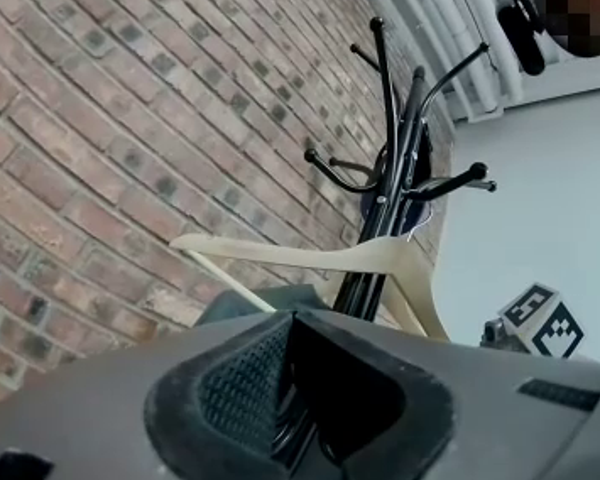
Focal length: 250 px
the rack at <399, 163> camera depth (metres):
0.369
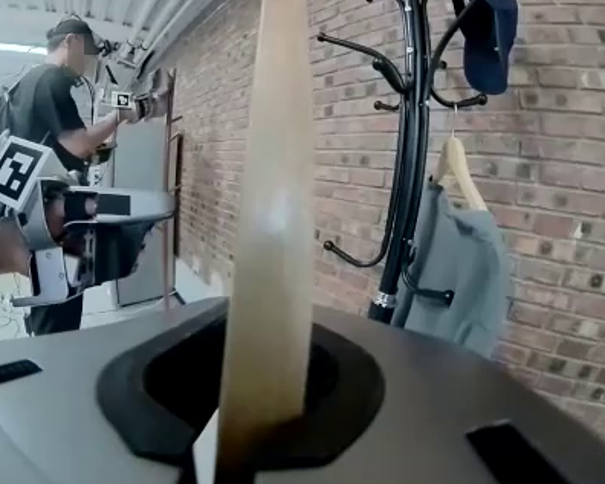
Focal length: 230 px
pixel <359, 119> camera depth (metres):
0.717
